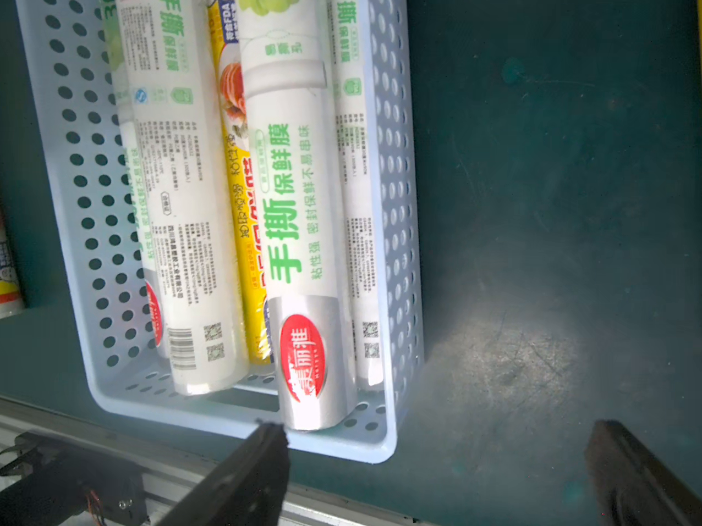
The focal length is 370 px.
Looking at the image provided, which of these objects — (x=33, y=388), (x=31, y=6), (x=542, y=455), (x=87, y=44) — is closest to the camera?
(x=542, y=455)

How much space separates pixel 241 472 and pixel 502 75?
241 millimetres

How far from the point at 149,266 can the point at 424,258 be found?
0.22 meters

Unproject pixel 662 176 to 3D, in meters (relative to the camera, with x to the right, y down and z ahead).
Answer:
(0.189, -0.049, 0.191)

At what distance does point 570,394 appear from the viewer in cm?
24.3

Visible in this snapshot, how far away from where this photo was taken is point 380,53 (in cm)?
20.4

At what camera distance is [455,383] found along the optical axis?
28.4cm

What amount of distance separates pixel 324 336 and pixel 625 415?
0.21 metres

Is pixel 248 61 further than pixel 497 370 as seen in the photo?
No

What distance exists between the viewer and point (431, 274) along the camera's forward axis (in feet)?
0.90

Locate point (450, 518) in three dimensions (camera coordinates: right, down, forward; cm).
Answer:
(8.5, 19.8, 31.1)

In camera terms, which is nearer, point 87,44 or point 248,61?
point 248,61

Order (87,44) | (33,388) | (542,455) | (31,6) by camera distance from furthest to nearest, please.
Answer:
(33,388), (87,44), (31,6), (542,455)

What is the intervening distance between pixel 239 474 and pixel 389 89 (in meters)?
0.19

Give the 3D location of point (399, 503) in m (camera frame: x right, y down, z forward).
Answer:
(0.045, 0.193, 0.332)

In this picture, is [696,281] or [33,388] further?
[33,388]

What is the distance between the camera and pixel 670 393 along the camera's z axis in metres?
0.21

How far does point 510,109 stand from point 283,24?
144 mm

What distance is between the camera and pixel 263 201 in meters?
0.22

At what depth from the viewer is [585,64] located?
199 mm

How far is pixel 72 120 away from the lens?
1.037ft

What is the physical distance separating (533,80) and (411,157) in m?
0.09

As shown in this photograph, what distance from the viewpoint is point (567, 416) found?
0.25m
